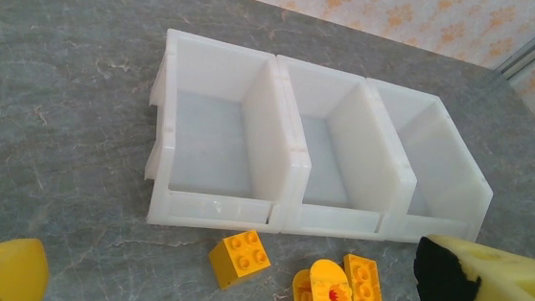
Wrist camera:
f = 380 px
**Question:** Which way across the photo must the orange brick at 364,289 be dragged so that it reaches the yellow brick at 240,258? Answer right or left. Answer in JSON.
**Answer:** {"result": "left"}

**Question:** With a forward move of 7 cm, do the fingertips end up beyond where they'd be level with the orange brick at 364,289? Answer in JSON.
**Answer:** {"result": false}

